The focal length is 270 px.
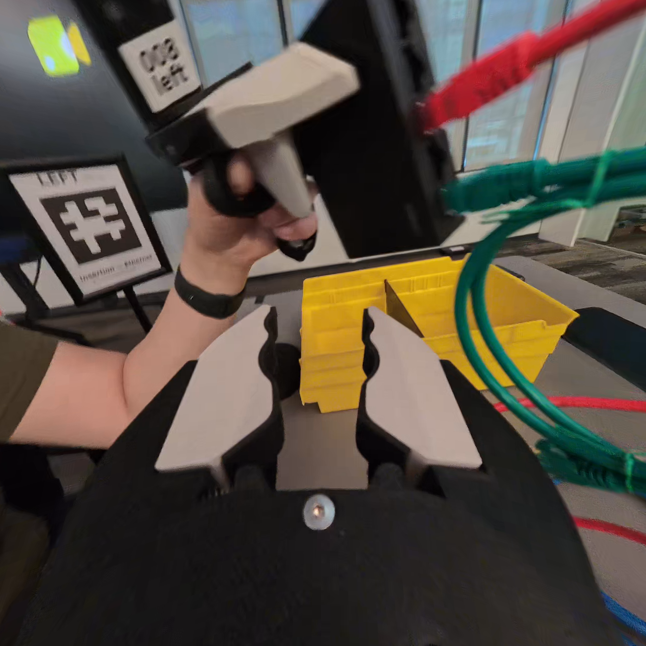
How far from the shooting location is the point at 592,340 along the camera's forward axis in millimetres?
385

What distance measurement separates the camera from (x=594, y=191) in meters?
0.07

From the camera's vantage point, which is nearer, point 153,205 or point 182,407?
point 182,407

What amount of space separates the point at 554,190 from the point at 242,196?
129 mm

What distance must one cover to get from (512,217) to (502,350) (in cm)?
5.4

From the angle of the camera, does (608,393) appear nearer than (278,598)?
No

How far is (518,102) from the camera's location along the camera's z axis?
96.54 inches

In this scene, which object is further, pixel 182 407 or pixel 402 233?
pixel 402 233

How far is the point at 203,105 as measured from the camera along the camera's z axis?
0.11m

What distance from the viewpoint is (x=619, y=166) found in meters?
0.06

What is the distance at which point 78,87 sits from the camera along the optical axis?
988 millimetres

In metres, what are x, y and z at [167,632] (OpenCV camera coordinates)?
(-0.022, 0.043, 0.038)

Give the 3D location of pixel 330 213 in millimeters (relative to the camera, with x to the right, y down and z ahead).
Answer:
(4, -53, 132)

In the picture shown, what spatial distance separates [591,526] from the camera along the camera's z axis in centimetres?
20.7

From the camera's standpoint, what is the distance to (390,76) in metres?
0.08

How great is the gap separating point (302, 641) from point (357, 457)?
0.27 meters

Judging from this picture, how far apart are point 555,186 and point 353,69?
72 mm

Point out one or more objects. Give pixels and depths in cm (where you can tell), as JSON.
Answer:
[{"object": "divided yellow bin", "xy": [454, 335]}, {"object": "green cord", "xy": [489, 349]}, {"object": "switch", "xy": [370, 140], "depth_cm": 9.8}]
